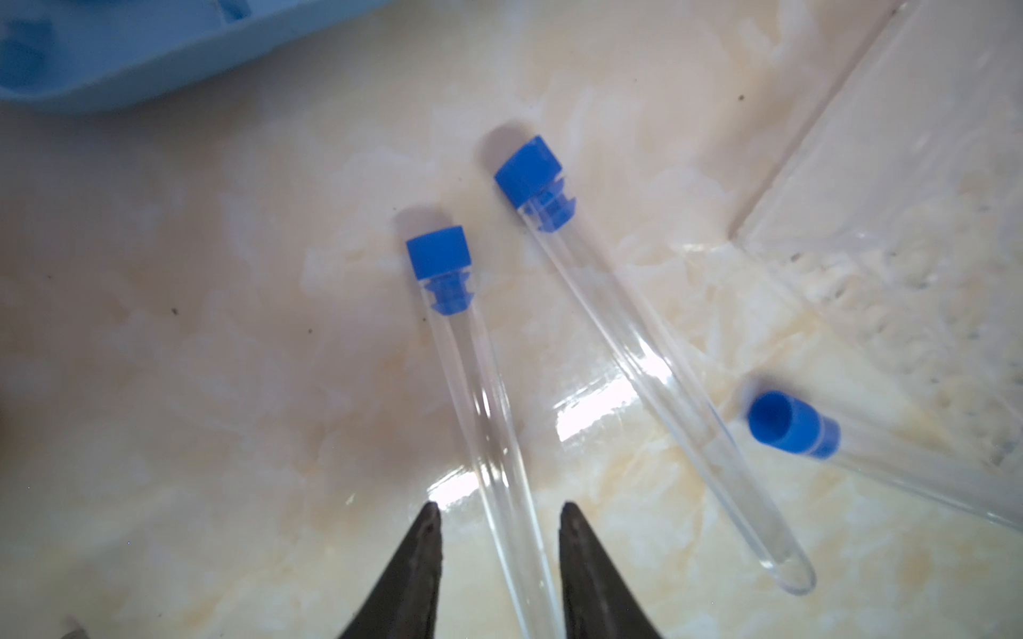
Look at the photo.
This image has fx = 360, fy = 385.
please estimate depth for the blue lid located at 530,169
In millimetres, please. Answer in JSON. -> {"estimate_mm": 91}
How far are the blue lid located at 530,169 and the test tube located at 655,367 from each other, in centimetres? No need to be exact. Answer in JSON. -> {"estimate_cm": 7}
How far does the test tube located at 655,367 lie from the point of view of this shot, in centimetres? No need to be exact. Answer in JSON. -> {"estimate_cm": 11}
